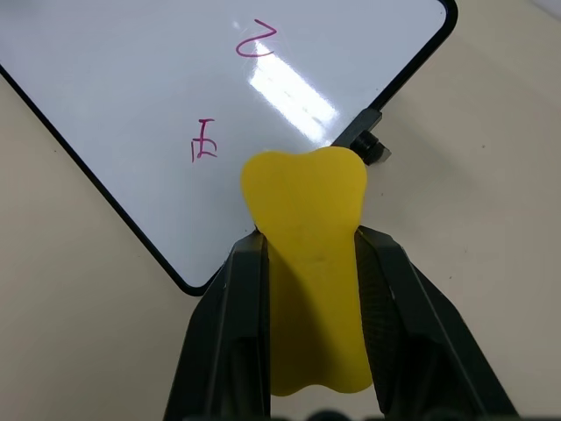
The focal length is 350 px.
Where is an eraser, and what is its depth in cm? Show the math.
Position in the image: (308, 264)
Edge pixels: (302, 154), (313, 384)
Size in the image = √((313 - 302)² + (384 - 154)²) = 230 px
True size ≈ 6.2 cm
Depth = focal length · true size / size in the image = 350 · 6.2 / 230 = 9.4 cm
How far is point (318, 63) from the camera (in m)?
0.185
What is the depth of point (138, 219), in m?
0.213
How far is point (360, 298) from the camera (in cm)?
9.2
